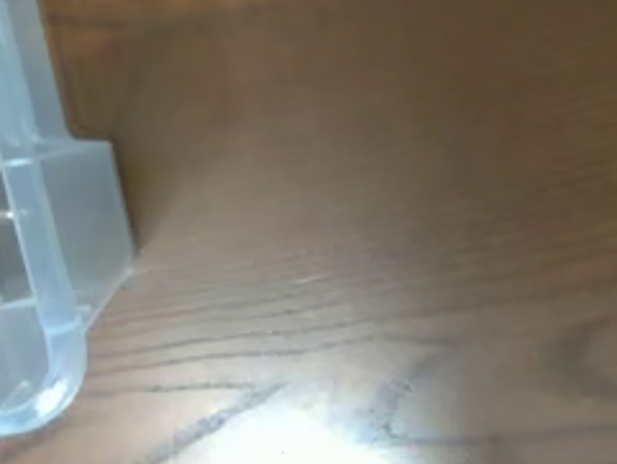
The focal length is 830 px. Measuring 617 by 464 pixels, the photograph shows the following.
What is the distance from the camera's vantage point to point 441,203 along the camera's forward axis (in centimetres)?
39.6

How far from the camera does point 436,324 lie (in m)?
0.407

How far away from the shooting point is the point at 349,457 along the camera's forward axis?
1.392 feet

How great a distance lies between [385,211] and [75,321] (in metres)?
0.170

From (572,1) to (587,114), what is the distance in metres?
0.053

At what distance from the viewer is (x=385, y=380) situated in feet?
1.361

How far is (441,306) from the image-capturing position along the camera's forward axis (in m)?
0.405

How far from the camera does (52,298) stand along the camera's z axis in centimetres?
27.3

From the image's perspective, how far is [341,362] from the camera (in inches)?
16.36

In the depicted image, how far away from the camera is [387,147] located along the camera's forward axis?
1.291 ft

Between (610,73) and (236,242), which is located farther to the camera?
(236,242)

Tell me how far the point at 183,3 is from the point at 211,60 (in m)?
0.029

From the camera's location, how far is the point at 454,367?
41.0 cm

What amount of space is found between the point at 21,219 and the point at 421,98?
198mm

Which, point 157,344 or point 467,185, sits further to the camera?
point 157,344

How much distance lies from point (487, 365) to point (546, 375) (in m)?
0.029

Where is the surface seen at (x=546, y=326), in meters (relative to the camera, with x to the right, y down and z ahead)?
(0.117, 0.046, 0.402)

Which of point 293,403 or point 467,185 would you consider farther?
point 293,403

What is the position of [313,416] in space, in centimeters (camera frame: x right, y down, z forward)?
(0.4, 9.1, 42.2)

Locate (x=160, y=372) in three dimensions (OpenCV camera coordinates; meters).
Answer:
(-0.073, 0.069, 0.426)

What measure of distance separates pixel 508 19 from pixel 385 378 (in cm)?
18.3
